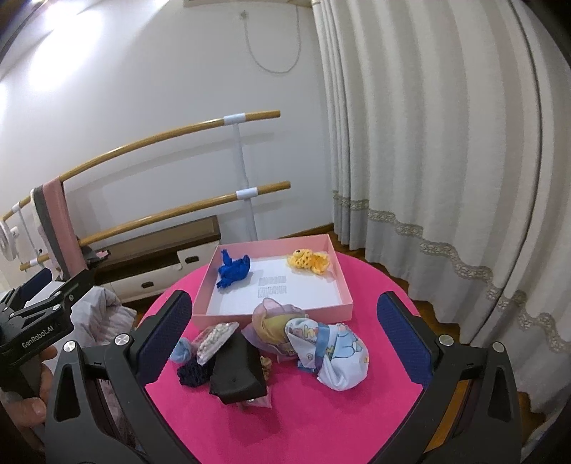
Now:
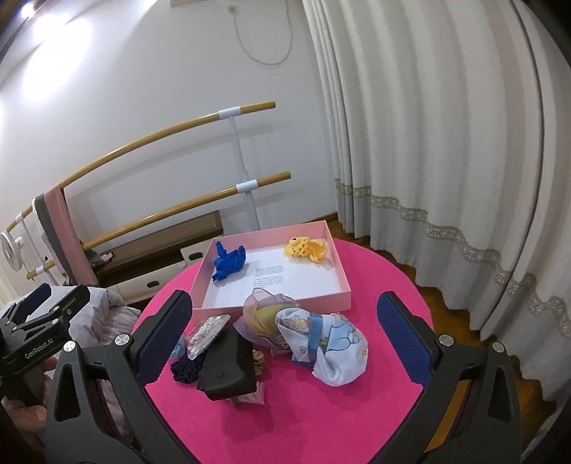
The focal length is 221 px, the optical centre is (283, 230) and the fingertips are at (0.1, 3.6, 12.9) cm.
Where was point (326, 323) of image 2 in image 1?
[332, 333]
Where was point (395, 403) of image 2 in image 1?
[394, 406]
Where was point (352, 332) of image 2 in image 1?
[355, 341]
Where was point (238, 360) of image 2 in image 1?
[249, 366]
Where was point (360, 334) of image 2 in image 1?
[362, 343]
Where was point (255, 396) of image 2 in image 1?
[264, 400]
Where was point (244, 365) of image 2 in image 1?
[254, 371]
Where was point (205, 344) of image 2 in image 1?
[215, 350]
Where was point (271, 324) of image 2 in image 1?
[280, 332]
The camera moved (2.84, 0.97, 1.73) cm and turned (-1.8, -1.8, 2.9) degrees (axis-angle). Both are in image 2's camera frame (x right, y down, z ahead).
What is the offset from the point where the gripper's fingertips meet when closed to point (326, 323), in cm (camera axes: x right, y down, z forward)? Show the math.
In image 1: (332, 333)
Lens distortion: too large to triangulate
Depth by eye: about 25.9 cm
Right of the camera: about 5.5 cm
Down from the camera: about 11.9 cm
From the fingertips = (right, down, depth) - fingertips = (5.5, 11.9, 25.9) - (0.1, 3.6, 12.9) = (5.4, 8.3, 13.0) cm
Between the fingers? no
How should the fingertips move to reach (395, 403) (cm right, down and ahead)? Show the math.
In image 1: (394, 406)
Lens distortion: too large to triangulate
Depth by eye: about 19.0 cm
Right of the camera: about 14.6 cm
Down from the camera: about 22.4 cm
From the fingertips = (right, down, depth) - fingertips = (14.6, 22.4, 19.0) - (0.1, 3.6, 12.9) = (14.5, 18.8, 6.1) cm
Between the fingers? no
